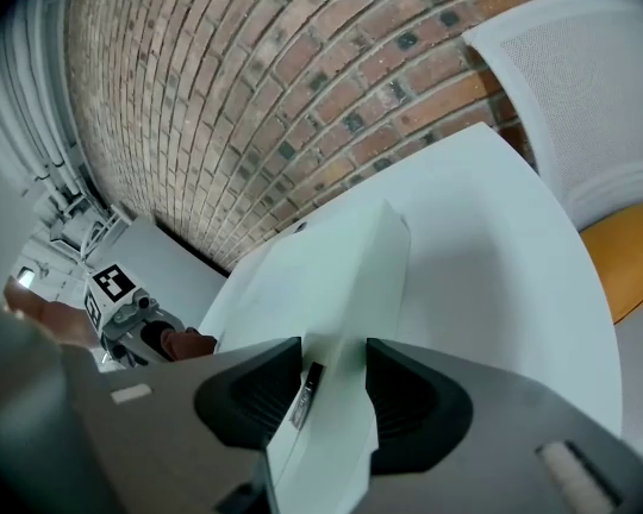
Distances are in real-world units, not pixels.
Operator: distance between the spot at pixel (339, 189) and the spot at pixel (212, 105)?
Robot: around 16.6 inches
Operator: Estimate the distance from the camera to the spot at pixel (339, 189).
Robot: around 18.2 inches
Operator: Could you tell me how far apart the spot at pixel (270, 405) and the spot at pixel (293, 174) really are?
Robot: around 19.8 inches
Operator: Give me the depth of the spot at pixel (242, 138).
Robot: around 16.6 inches
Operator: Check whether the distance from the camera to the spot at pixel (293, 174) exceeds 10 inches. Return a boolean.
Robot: true
